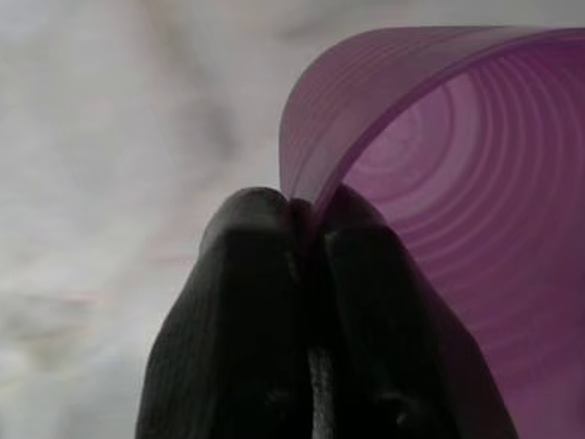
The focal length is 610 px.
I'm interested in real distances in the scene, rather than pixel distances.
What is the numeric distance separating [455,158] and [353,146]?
9.2 centimetres

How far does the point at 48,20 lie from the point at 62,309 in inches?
14.74

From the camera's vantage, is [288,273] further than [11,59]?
No

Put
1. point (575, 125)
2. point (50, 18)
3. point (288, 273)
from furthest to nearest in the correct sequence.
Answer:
point (50, 18)
point (575, 125)
point (288, 273)

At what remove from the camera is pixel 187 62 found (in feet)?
2.476

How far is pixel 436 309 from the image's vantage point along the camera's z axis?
0.219 ft

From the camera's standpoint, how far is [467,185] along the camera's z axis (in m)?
0.168

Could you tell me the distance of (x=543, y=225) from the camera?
14.9cm

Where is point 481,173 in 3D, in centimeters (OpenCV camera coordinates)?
(5.0, -1.3, 16.4)

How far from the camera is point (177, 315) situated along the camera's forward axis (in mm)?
67

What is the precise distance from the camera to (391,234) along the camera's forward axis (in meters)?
0.075

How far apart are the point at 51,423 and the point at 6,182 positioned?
0.316m

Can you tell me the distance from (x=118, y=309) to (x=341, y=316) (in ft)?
2.444

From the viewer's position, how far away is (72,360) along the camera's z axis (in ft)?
2.539

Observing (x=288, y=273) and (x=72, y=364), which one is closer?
(x=288, y=273)

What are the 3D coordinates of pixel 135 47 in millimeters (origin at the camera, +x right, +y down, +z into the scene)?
(-201, -221, 751)

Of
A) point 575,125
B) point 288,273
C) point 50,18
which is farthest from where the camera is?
point 50,18

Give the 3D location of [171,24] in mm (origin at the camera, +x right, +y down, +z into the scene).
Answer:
(-155, -249, 751)

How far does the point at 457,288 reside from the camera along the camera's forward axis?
0.506 feet

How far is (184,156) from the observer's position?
0.758 meters

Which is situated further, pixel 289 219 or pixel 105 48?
pixel 105 48

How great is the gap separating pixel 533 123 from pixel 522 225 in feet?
0.084

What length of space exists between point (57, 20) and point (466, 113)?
28.37 inches
